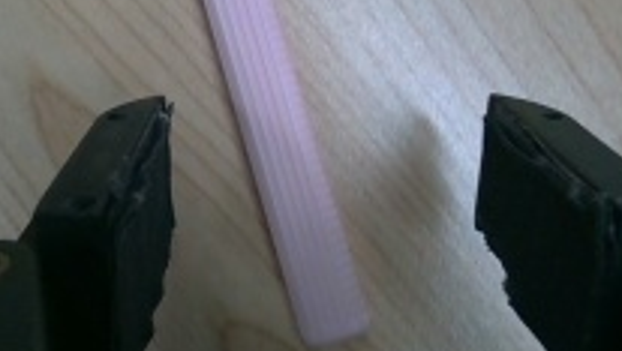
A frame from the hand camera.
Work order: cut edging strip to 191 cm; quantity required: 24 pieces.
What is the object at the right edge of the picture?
It is a black finger of a gripper.
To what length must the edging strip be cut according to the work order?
191 cm
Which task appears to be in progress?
Possibly grasping an object
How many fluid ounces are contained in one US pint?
One US pint contains 16 US fluid ounces.
camera to the point at x=250, y=49 distance pls
[cm] Round it. Digits only.
12
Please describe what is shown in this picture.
A long, pale pink object with lengthwise ridges lies on a wood-grain surface between two dark gripper fingers.
